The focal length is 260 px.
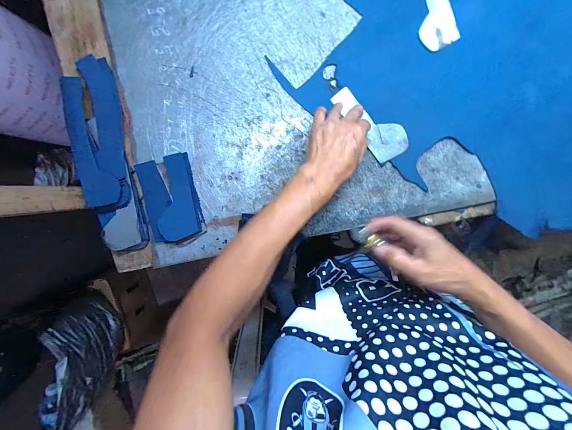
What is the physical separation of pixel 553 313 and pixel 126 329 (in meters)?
2.057

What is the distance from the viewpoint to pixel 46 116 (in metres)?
0.682

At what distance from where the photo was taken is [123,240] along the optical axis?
0.438 m

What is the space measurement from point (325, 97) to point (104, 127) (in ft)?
1.214

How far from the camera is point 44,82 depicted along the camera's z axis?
0.637 meters

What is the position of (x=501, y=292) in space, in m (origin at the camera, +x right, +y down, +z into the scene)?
(0.252, 0.091, 0.300)

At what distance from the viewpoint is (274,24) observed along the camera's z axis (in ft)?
1.385

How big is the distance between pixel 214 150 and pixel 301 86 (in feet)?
0.595

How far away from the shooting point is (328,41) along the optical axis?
16.55 inches

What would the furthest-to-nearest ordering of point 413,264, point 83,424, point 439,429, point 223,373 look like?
point 83,424 → point 413,264 → point 223,373 → point 439,429

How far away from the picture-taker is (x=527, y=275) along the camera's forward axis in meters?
1.347

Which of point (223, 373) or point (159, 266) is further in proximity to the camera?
point (159, 266)

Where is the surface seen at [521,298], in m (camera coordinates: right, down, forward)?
(1.202, 0.425, 1.311)

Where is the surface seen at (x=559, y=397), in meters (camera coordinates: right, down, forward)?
(0.212, 0.141, 0.199)

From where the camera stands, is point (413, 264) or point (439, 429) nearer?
point (439, 429)

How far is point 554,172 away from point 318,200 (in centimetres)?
40.2

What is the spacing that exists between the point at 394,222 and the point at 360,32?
318 millimetres

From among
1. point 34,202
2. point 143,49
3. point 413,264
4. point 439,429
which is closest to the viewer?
point 439,429

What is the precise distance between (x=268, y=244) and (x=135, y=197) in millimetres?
287

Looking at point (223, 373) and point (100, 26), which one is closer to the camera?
point (223, 373)

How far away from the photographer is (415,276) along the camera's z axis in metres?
0.310

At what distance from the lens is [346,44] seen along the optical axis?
1.378 feet

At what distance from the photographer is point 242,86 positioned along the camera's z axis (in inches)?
16.99
